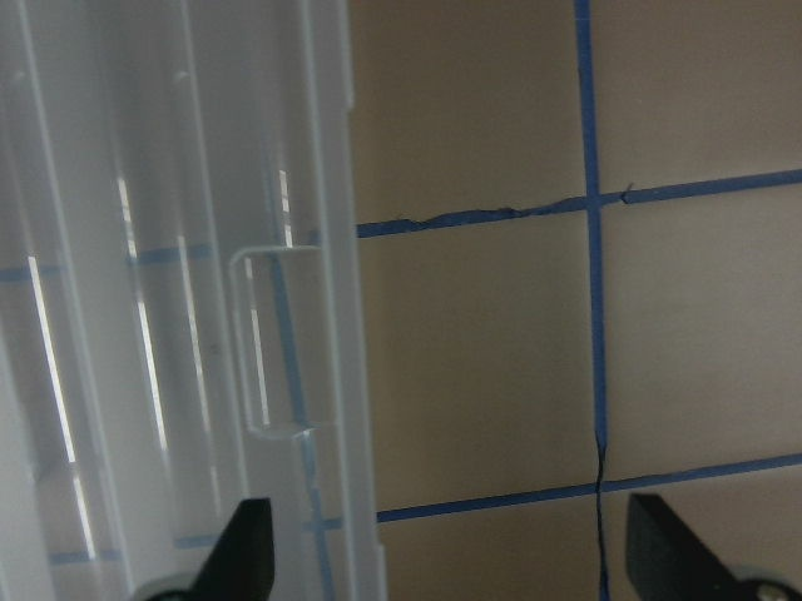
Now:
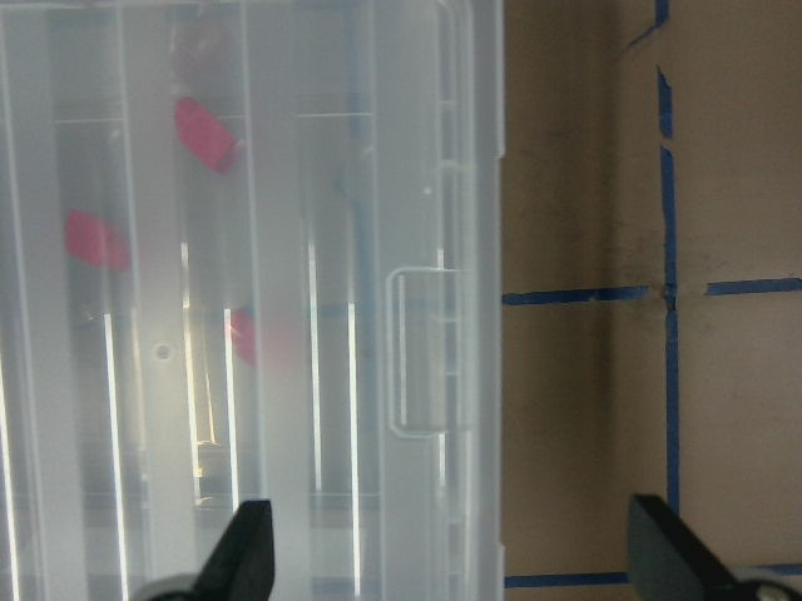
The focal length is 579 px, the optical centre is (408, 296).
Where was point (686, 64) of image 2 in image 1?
out of view
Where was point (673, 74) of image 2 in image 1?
out of view
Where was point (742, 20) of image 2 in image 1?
out of view
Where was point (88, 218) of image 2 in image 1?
out of view
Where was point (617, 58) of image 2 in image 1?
out of view
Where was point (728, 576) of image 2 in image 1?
on the gripper
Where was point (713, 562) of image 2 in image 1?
on the gripper
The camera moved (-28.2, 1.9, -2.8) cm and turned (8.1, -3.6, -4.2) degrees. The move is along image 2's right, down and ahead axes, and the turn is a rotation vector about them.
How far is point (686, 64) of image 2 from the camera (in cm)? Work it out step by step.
Same point in image 1: out of view, so can't triangulate
Estimated depth ~ 44.3 cm
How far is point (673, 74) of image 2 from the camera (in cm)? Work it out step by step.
Same point in image 1: out of view, so can't triangulate
Estimated depth ~ 44.4 cm
